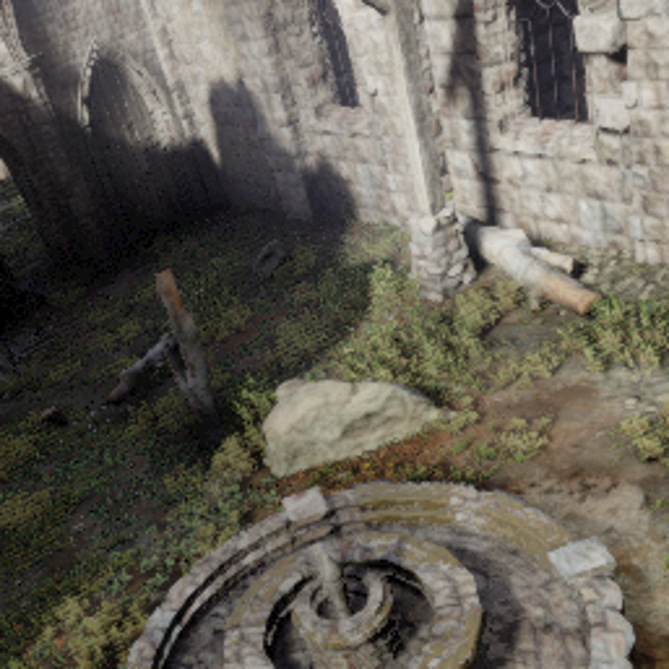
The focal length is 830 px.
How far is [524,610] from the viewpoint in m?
6.44

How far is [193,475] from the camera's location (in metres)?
10.5

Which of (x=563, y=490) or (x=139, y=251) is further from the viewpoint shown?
(x=139, y=251)

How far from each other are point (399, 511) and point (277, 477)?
231 centimetres

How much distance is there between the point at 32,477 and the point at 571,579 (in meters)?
8.44

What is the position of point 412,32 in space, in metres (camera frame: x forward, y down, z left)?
(11.92, -3.71, -0.95)

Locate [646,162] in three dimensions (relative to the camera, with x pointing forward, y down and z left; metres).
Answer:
(11.39, -1.98, -3.85)

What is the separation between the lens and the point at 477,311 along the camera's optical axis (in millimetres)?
11868

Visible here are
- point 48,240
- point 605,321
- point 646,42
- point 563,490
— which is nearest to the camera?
point 563,490

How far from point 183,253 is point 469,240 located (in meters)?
8.65

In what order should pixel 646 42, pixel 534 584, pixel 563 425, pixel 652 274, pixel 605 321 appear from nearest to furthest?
pixel 534 584 → pixel 563 425 → pixel 605 321 → pixel 646 42 → pixel 652 274

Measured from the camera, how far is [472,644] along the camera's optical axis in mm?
5750

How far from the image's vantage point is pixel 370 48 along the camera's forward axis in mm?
15084

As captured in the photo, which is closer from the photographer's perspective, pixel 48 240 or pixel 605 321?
pixel 605 321

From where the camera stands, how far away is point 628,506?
7613 millimetres

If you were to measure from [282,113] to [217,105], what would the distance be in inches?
150

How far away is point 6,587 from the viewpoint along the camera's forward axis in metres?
9.57

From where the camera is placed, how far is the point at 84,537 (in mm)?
10073

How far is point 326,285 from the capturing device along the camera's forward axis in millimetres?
13568

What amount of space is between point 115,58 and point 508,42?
11.7 meters

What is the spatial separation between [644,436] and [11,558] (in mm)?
7503

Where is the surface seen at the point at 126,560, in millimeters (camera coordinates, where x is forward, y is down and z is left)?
(9118, 2618, 2403)

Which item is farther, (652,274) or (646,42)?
(652,274)
